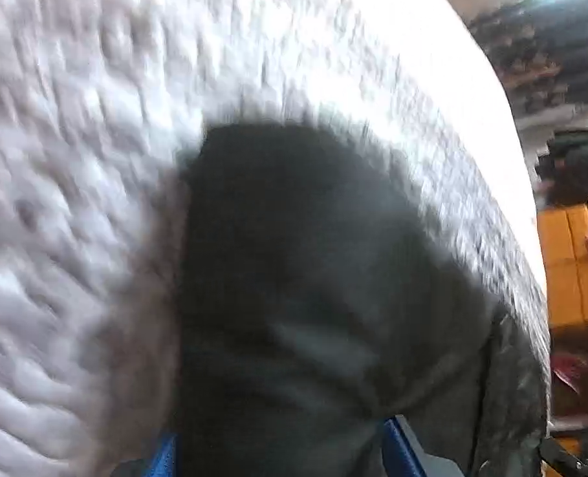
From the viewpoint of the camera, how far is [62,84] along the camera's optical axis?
0.141m

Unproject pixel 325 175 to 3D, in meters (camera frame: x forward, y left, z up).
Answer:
(0.152, -0.012, 0.024)

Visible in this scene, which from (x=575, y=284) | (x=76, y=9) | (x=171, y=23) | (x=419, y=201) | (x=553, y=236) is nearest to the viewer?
(x=76, y=9)

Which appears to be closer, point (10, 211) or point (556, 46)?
point (10, 211)

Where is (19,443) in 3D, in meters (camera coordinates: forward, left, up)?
(0.098, 0.095, -0.064)

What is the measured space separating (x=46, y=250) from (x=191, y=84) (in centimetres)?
11.4

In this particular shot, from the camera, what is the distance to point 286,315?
0.126m

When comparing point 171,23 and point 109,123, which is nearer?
point 109,123

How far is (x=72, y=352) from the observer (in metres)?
0.121

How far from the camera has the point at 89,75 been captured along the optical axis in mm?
152

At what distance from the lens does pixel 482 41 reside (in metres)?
2.592

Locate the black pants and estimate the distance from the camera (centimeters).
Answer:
(286,346), 12.0 centimeters

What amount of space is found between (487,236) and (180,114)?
0.455 m

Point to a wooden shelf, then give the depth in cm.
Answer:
(579, 320), 166.7 cm

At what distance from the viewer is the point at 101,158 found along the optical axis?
0.488 feet

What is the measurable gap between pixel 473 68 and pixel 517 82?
2.527 m

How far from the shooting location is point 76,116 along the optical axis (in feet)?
0.472

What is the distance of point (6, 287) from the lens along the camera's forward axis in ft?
0.363

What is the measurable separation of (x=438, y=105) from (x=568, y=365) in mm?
1950
